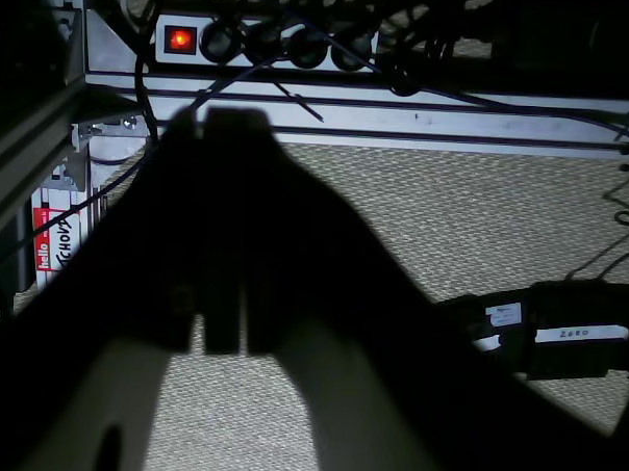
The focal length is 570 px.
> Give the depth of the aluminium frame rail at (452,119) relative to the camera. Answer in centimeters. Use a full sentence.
The camera sees the aluminium frame rail at (452,119) at a depth of 57.2 cm.
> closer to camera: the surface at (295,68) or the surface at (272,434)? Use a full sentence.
Between the surface at (295,68) and the surface at (272,434), the one that comes first in depth is the surface at (295,68).
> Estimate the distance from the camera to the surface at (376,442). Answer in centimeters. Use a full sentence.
From the lens, the surface at (376,442) is about 6.5 cm away.
